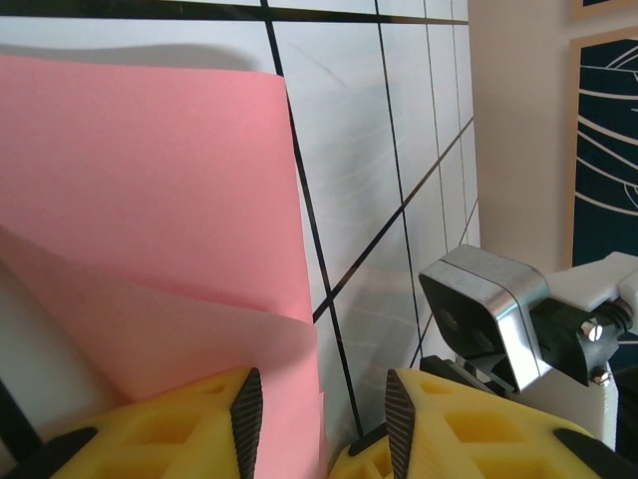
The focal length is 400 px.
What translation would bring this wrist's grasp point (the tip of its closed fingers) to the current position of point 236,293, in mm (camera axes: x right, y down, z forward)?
(-23, -20, 14)

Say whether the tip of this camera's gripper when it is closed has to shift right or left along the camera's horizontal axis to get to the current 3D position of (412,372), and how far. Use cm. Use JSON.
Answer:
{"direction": "right", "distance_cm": 1.9}

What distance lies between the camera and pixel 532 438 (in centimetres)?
6.1

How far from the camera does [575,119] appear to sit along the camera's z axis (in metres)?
0.467

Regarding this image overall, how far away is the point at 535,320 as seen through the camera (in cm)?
12.4

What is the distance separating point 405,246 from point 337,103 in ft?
0.361

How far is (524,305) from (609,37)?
0.463 meters

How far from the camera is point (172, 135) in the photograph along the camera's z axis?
0.289 feet

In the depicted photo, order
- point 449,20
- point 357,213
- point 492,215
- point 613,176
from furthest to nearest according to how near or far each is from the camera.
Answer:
1. point 492,215
2. point 613,176
3. point 449,20
4. point 357,213

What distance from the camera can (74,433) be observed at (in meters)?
0.063

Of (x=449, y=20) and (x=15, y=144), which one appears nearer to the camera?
(x=15, y=144)

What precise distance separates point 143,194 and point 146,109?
0.70 inches

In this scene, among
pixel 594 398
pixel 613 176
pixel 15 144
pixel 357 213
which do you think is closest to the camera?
pixel 15 144

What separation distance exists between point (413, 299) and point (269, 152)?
17.0 centimetres

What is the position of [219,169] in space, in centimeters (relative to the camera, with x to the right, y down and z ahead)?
(-2.5, -1.9, 10.1)

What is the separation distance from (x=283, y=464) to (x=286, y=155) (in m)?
0.100

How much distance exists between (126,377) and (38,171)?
0.042 metres

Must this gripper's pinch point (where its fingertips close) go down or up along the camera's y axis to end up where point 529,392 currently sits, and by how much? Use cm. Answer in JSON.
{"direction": "down", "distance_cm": 2.5}

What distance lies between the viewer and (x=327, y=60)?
0.151 meters

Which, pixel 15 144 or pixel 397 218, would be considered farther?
pixel 397 218

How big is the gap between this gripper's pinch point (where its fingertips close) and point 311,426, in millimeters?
57

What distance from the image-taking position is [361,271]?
7.18 inches

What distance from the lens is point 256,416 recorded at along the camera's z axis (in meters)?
0.096

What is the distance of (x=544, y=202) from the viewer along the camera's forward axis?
1.707ft

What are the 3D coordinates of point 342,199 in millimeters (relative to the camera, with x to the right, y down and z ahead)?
(10, -18, 164)

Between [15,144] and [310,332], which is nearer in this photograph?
[15,144]

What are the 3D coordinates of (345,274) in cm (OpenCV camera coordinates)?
(1.2, 1.4, 16.8)
